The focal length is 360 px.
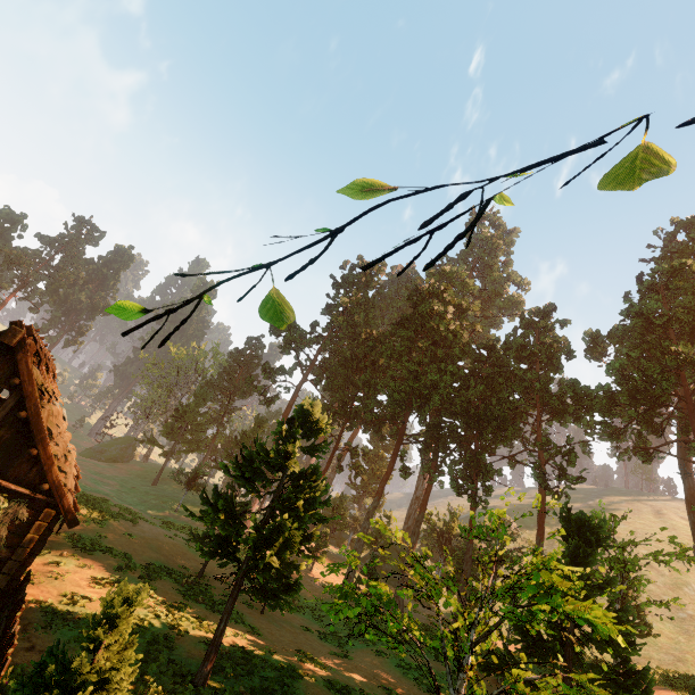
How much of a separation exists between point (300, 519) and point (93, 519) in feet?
59.8

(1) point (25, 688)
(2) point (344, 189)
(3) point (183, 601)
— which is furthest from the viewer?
(3) point (183, 601)

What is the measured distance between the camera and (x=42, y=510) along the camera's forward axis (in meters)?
11.7

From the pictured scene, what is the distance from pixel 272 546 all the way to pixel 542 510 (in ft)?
85.4

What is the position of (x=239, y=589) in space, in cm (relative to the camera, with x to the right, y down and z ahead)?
(-333, 748, 1133)

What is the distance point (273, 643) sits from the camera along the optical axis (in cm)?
1613

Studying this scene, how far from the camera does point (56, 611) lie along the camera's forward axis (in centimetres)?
1244

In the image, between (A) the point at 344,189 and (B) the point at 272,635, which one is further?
(B) the point at 272,635

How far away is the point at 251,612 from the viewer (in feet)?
64.8

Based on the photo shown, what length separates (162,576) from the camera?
19215 millimetres

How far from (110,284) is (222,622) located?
82.1 m

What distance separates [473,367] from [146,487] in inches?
1601

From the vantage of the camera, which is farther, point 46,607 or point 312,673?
point 312,673

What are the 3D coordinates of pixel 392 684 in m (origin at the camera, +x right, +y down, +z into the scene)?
(2.02, 14.81, 16.12)

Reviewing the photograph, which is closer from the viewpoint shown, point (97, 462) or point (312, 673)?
point (312, 673)

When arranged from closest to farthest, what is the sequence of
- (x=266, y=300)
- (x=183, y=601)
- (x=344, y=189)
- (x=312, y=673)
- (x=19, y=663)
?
(x=344, y=189)
(x=266, y=300)
(x=19, y=663)
(x=312, y=673)
(x=183, y=601)

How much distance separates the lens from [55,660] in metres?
5.80

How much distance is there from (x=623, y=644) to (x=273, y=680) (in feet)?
39.1

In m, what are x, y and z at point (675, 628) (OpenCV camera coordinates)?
(28.50, 24.40, 31.57)

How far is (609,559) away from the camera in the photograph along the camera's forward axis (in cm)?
2092

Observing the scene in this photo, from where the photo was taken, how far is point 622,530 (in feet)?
178

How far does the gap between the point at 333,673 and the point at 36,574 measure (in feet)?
41.3

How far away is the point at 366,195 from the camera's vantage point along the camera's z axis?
219cm
